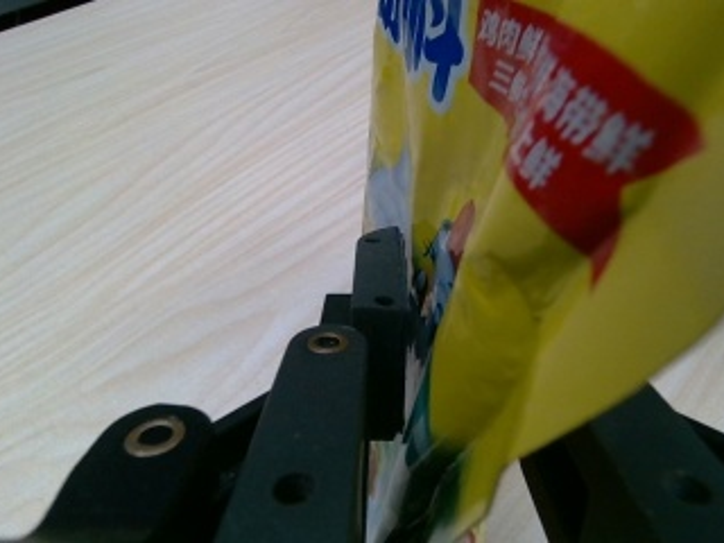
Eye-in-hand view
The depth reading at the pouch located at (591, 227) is 4.9 cm.
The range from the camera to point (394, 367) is 8.7 cm.
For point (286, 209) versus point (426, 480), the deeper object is point (286, 209).
